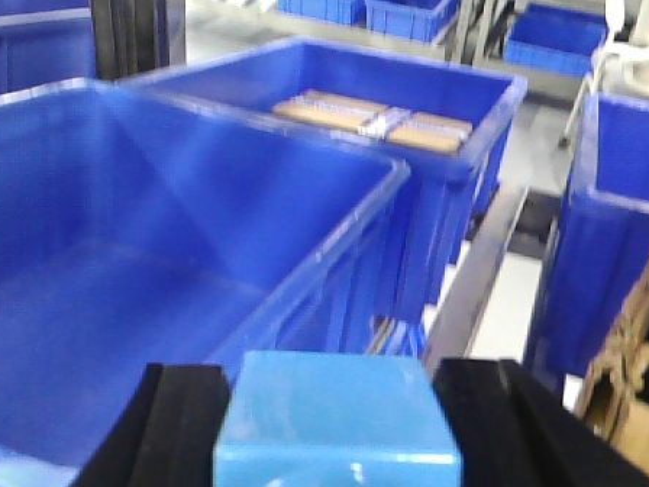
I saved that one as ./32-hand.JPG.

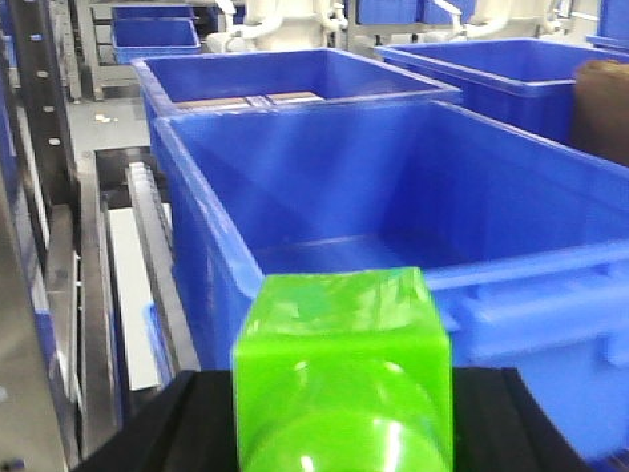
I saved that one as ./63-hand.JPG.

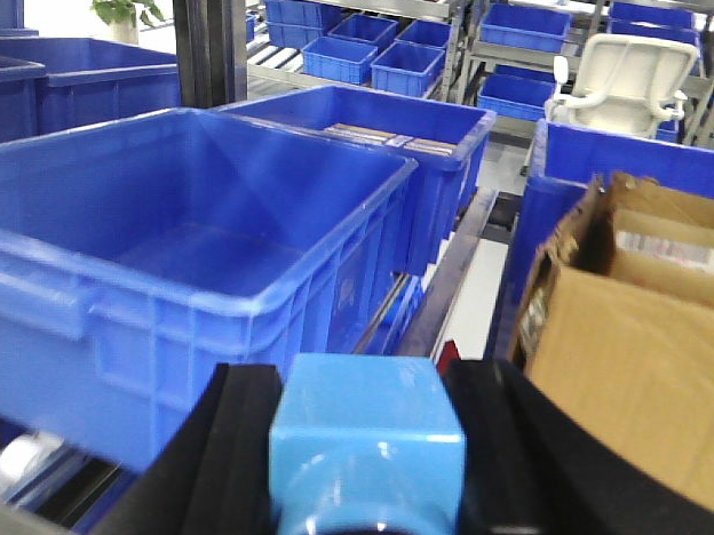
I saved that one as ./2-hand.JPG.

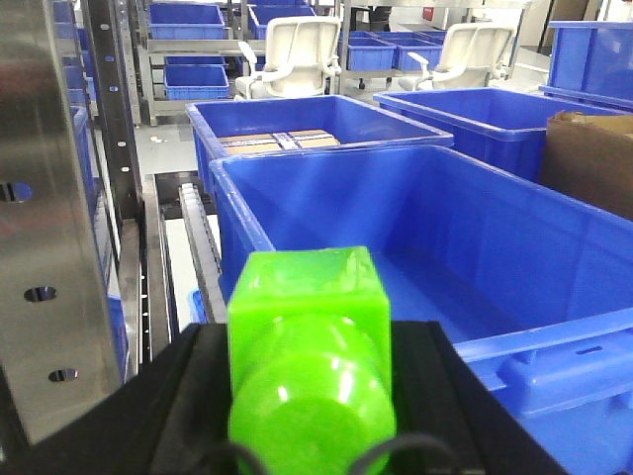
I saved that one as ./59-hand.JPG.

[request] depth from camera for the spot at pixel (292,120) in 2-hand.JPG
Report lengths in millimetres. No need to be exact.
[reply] 1006mm.
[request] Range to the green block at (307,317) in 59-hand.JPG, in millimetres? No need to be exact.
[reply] 94mm.
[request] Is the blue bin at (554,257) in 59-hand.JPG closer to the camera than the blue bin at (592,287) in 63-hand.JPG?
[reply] No.
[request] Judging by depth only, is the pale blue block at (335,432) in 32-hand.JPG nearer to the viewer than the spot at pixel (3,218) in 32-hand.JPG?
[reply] Yes.
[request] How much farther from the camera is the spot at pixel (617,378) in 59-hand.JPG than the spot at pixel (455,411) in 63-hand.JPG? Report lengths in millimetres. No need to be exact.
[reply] 179mm.
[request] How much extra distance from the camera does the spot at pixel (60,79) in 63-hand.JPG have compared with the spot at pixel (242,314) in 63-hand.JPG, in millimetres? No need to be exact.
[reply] 539mm.
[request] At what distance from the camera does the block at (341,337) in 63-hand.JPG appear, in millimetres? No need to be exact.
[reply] 98mm.
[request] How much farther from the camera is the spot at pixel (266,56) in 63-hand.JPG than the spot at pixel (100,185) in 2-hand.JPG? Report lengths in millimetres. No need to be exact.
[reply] 525mm.
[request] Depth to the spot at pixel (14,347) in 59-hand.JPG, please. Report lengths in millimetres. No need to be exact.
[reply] 218mm.
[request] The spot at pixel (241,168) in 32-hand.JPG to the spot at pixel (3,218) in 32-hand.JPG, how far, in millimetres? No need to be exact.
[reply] 202mm.
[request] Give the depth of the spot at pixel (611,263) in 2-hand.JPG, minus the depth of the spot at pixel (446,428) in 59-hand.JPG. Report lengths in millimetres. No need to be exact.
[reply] 411mm.
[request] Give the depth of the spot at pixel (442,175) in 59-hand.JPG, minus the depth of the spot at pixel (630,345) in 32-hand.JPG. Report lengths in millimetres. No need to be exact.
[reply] 340mm.
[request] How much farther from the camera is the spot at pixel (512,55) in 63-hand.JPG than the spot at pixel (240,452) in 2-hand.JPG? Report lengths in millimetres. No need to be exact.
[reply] 1188mm.
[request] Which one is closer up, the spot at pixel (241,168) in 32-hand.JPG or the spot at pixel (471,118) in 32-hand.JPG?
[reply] The spot at pixel (241,168) in 32-hand.JPG.
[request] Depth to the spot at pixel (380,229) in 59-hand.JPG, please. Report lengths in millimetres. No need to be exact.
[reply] 697mm.
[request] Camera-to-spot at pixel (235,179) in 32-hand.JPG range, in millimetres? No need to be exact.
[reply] 650mm.
